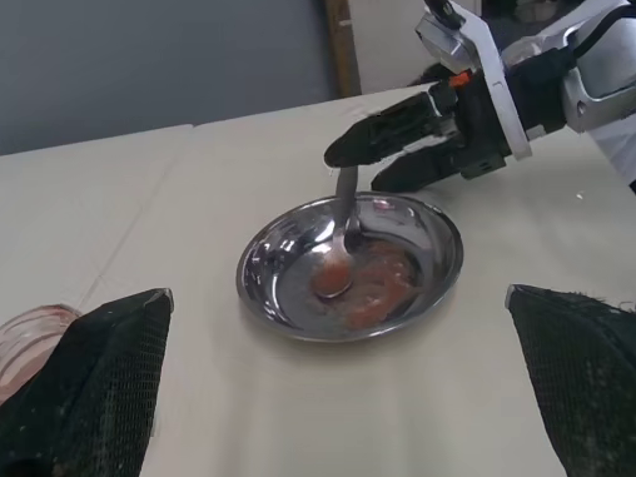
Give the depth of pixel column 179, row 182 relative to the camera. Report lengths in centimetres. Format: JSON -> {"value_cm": 49.3}
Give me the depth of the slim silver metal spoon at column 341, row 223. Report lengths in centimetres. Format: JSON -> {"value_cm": 34.6}
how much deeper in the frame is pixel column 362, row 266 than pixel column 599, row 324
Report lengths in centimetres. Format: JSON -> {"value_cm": 25.0}
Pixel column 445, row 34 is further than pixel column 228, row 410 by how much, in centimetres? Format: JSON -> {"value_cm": 5.6}
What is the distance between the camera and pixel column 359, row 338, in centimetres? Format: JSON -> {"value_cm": 25.6}
